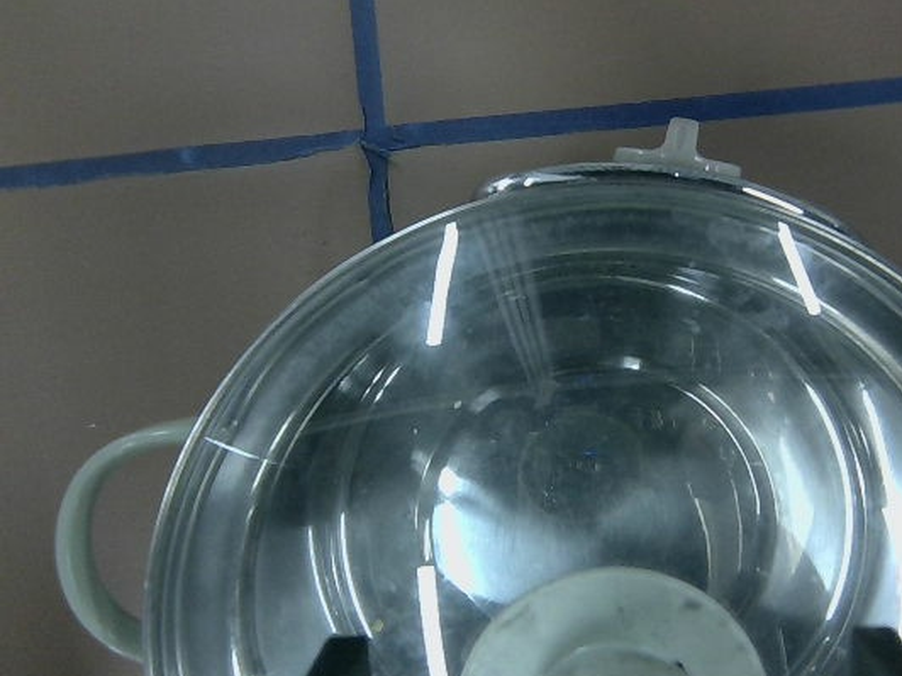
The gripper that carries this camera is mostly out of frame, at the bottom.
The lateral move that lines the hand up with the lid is 28 millimeters right.
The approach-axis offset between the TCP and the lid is 117 millimeters.
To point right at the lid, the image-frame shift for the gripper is up.
